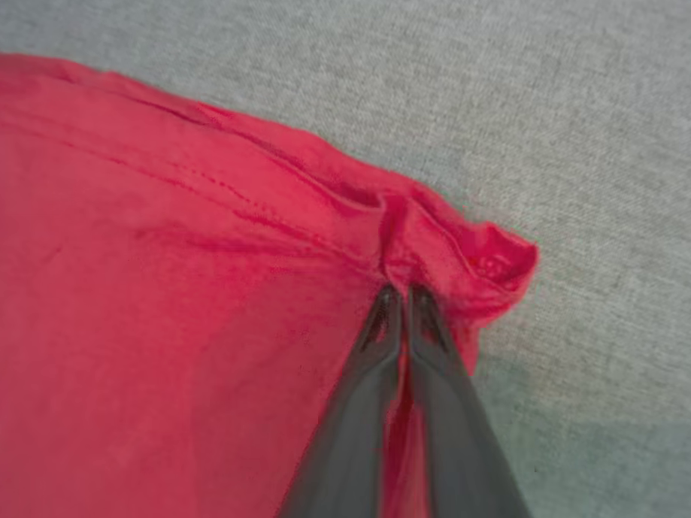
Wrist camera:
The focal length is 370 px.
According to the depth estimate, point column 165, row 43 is 11 centimetres from the camera.
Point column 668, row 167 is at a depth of 9 centimetres.
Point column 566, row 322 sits 9 centimetres from the camera.
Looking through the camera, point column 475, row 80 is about 10 centimetres away.
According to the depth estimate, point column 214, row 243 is 11 centimetres from the camera.
